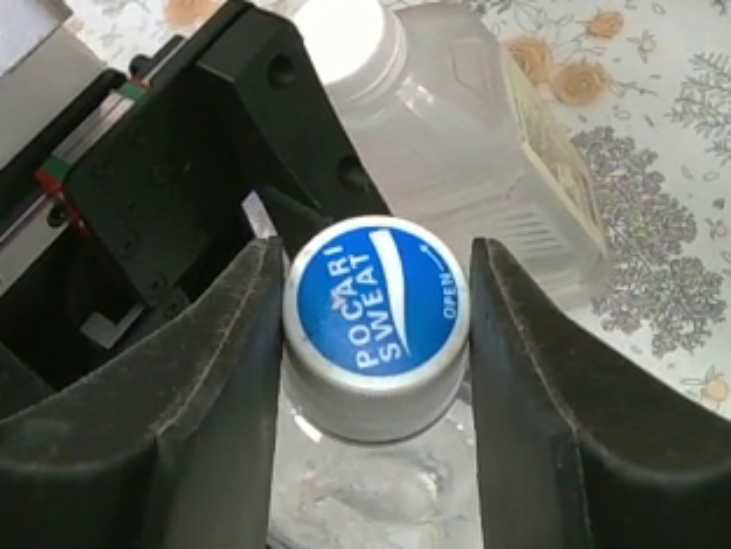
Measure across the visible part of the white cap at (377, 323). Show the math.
Real size ≈ 3.3 cm
Endpoints: (377, 216), (377, 442)
Size in the image = 442 − 216 = 226 px
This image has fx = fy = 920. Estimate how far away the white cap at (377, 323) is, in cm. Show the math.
Depth = focal length × real size / size in the image = 920 × 3.3 / 226 = 13.4 cm
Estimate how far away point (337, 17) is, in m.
0.309
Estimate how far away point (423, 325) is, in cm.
12.9
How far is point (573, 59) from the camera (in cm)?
52.9
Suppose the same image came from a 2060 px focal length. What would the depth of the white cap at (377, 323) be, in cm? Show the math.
Depth = focal length × real size / size in the image = 2060 × 3.3 / 226 = 30.1 cm
